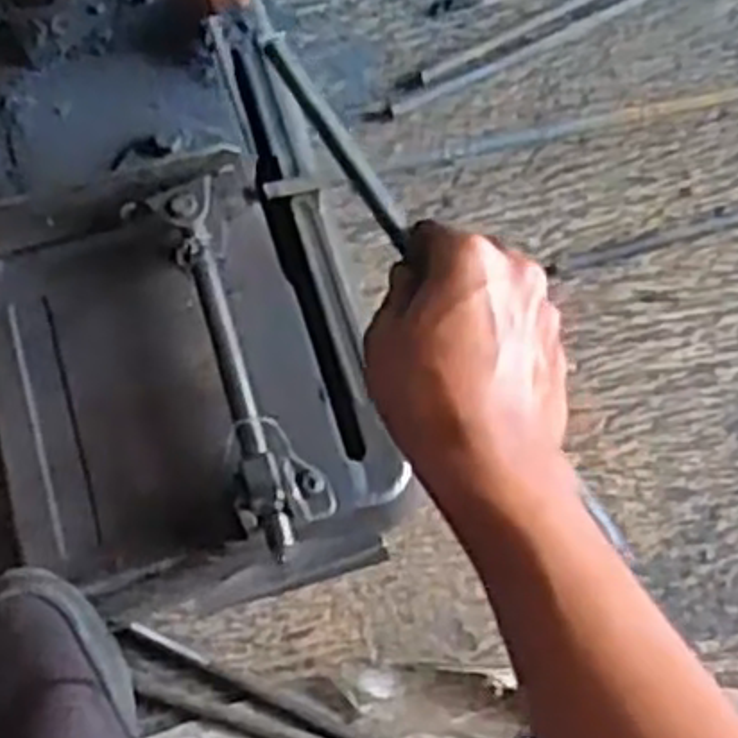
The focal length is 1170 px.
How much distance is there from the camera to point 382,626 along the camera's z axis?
779 millimetres

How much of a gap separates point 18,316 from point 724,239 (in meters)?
0.508

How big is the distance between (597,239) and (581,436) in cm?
15.4

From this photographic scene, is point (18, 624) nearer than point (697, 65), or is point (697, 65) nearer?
point (18, 624)

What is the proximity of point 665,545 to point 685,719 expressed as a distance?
0.450m

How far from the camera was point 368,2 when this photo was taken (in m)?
0.953

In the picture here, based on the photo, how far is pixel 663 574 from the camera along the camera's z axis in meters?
0.779

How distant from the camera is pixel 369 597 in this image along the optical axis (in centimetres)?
78.5

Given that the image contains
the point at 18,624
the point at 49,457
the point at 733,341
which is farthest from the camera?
the point at 733,341

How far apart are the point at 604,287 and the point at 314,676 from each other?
347 mm

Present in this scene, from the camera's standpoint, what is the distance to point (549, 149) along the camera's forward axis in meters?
0.899

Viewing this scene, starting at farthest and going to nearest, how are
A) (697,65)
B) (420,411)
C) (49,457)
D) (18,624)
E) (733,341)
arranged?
(697,65) > (733,341) > (49,457) > (18,624) > (420,411)

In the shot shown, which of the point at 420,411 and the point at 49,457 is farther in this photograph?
the point at 49,457

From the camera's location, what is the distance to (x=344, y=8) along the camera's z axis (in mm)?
950

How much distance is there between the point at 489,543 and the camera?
0.402 metres

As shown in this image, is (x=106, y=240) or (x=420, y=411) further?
(x=106, y=240)

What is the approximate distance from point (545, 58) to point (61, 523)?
1.681ft

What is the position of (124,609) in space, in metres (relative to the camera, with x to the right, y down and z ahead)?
(-0.153, 0.151, 0.741)

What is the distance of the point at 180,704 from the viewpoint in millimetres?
757

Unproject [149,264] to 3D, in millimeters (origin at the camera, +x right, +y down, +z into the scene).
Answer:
(-151, -72, 817)

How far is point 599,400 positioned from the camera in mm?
828

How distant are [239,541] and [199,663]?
99mm

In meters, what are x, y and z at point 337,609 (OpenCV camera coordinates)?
(-0.021, 0.161, 0.783)
